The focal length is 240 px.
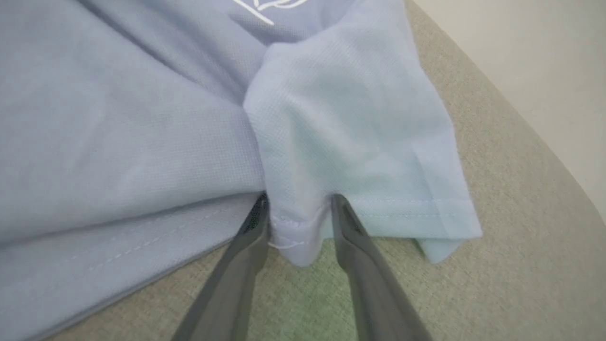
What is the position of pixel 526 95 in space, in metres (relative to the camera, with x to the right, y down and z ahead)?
(0.354, -0.119, 0.358)

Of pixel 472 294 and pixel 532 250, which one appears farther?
pixel 532 250

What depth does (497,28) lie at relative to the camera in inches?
12.72

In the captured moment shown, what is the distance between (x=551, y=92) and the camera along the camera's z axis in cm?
33.4

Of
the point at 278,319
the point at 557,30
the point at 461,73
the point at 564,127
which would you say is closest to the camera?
the point at 278,319

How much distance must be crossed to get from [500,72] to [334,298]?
0.444 m

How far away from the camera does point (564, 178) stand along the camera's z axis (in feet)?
0.796

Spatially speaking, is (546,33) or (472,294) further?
(546,33)

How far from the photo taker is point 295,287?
0.315 ft

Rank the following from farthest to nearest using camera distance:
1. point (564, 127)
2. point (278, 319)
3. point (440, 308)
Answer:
point (564, 127) → point (440, 308) → point (278, 319)

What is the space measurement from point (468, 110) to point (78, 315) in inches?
10.17

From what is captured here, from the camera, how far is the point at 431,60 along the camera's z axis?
7.64 inches

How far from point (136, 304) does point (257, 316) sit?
0.042 m

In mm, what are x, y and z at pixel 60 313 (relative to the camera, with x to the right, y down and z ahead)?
(-74, 44, 67)

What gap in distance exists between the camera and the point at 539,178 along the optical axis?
8.33 inches

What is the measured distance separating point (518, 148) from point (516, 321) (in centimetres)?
15.1

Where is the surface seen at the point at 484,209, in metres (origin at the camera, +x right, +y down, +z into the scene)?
(0.123, 0.027, 0.157)

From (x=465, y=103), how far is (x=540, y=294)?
15.3 centimetres

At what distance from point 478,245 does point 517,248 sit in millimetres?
46

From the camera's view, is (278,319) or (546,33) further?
(546,33)

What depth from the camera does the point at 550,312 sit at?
0.524ft

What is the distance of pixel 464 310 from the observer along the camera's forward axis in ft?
0.414

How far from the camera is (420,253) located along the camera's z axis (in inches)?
4.90
